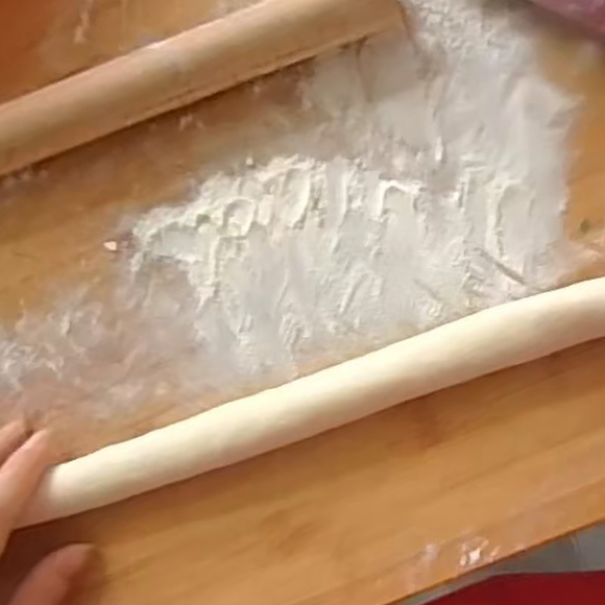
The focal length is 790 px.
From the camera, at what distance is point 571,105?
1.083 feet

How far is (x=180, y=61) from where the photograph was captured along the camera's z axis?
34.6 cm

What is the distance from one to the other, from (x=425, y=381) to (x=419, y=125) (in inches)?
4.39

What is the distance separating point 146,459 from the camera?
342 mm

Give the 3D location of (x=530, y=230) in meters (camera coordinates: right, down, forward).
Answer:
(0.097, -0.030, 0.329)

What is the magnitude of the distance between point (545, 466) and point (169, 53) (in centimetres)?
22.9

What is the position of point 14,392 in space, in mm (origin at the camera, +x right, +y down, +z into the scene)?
(-126, 42, 372)

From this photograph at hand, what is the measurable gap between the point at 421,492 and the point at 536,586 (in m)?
0.233

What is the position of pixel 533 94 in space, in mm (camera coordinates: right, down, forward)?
(99, -87, 336)

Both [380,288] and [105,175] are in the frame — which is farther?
[105,175]

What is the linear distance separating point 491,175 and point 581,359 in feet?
0.285

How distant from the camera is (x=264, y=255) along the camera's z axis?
0.354 meters

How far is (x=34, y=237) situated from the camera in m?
0.378

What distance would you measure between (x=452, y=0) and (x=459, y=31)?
0.045 ft

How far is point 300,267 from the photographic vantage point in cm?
34.9

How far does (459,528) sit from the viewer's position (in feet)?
1.050

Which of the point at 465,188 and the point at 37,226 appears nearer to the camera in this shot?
the point at 465,188

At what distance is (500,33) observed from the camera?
13.50 inches

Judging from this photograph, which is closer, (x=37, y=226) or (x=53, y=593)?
(x=53, y=593)

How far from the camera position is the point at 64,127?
357 mm

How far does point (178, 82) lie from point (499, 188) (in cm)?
14.1
